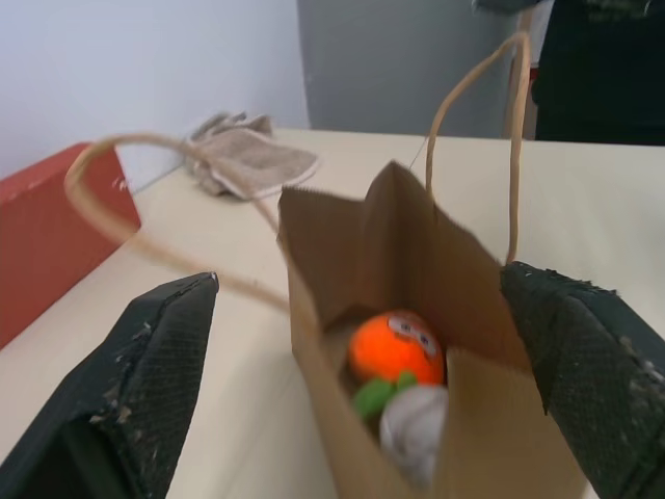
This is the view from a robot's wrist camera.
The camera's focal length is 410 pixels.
Question: Would you say point x=175, y=350 or the paper bag at x=416, y=312 is farther from the camera? Write "absent" for anything that's not in the picture.
Answer: the paper bag at x=416, y=312

Question: At which pixel can you see a white toy, and how far away, in m? Write "absent" for anything that's not in the picture.
Answer: x=414, y=431, 0.220 m

Question: Quick one: depth of point x=149, y=378?
Answer: 0.064 m

Question: Find the depth of point x=369, y=363.
Answer: 0.283 m

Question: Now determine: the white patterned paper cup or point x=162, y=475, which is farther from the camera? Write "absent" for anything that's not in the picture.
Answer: absent

